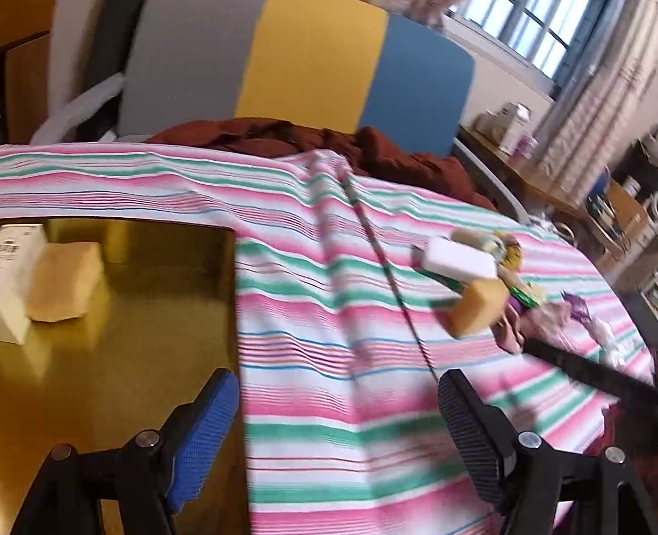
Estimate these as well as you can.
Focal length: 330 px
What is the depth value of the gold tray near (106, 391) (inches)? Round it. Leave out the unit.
7

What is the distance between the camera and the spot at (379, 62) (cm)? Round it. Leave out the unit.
86

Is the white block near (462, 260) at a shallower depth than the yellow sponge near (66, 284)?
Nope

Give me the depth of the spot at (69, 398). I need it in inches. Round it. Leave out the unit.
6

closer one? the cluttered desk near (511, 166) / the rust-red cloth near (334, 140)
rust-red cloth

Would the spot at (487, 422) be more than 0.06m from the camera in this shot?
Yep

